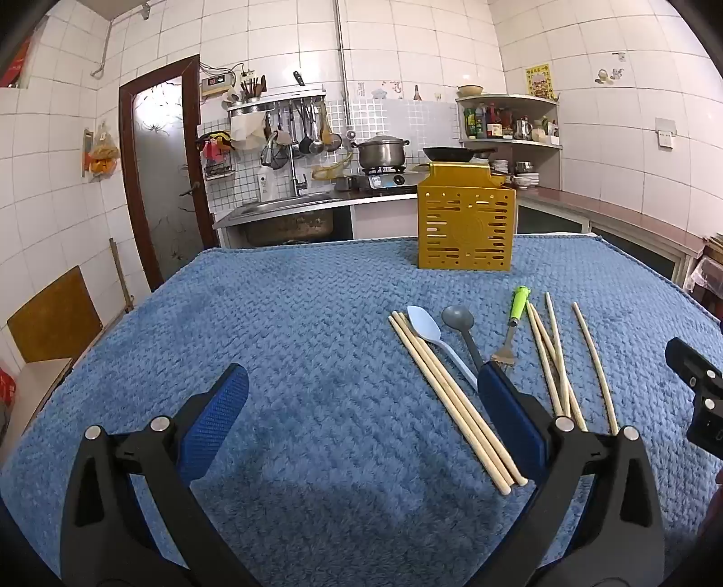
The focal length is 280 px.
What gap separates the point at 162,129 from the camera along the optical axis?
49.56 inches

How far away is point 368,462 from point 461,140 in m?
2.101

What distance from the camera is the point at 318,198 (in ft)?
4.508

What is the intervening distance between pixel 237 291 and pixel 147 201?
1.718 metres

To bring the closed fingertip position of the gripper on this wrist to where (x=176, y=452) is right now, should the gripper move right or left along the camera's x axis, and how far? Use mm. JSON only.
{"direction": "left", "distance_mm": 50}

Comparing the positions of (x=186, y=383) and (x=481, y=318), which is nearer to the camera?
(x=186, y=383)

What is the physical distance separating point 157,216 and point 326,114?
4.274 ft

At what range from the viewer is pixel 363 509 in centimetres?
12.6

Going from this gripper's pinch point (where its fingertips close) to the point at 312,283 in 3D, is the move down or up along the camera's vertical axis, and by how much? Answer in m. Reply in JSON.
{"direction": "up", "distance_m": 0.041}

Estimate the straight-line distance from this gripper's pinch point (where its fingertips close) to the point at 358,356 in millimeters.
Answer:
131

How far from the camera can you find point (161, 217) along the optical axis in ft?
4.923

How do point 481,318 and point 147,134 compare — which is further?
point 147,134

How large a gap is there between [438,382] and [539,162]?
6.920 feet

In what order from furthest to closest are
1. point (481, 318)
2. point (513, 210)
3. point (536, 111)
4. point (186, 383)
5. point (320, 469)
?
point (536, 111)
point (513, 210)
point (481, 318)
point (186, 383)
point (320, 469)

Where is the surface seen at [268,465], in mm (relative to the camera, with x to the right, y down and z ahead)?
(-64, 122, 155)

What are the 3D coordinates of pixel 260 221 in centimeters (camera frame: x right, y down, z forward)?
(-45.7, -30.3, 118.6)

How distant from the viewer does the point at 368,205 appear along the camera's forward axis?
123.0cm

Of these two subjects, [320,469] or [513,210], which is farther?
[513,210]

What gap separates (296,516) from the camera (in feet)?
0.397

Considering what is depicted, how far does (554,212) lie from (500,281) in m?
1.050

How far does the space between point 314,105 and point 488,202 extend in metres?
1.500

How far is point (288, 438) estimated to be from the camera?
0.580 feet

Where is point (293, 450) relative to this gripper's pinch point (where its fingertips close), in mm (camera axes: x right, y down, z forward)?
(-47, 79, 36)

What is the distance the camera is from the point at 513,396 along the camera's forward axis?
77 millimetres

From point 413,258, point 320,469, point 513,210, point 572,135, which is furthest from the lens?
point 572,135

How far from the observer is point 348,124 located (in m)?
1.532

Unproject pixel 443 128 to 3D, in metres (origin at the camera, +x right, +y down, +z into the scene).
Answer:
(0.580, -1.129, 1.688)
